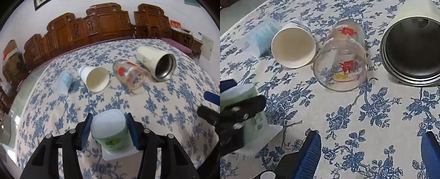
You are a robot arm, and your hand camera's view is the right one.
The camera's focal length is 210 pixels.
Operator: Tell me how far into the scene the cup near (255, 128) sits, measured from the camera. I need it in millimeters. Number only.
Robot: 223
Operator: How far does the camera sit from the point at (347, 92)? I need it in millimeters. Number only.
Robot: 270
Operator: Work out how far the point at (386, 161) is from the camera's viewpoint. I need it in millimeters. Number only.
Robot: 185
